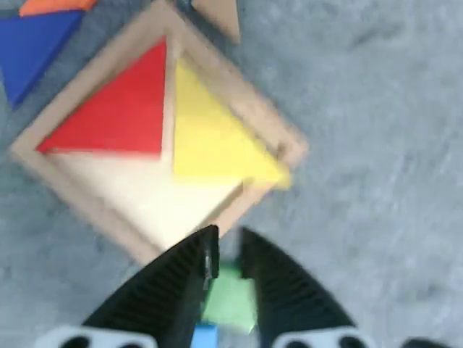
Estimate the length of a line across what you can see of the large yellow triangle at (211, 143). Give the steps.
Real span ≈ 5.3 cm
Edges: (174, 179), (238, 118)
Span in pixels = √((238 − 174)² + (179 − 118)²) = 88 px
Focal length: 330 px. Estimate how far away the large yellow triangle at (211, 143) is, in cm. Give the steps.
Distance from the camera = focal length × real span ÷ span in pixels = 330 × 5.3 ÷ 88 = 19.9 cm
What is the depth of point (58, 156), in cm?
18.8
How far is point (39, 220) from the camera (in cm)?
19.7
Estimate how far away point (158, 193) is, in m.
0.197
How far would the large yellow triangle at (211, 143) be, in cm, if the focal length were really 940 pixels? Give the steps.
Distance from the camera = focal length × real span ÷ span in pixels = 940 × 5.3 ÷ 88 = 56.6 cm
